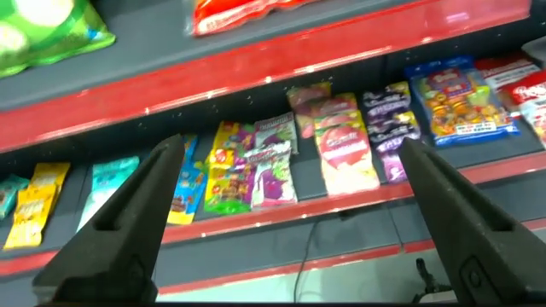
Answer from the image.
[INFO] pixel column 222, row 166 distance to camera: 67.2 cm
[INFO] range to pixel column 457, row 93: 62.7 cm
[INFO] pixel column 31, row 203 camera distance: 69.9 cm
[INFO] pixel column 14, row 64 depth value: 35.1 cm
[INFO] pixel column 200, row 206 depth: 64.3 cm
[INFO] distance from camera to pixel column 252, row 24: 29.0 cm
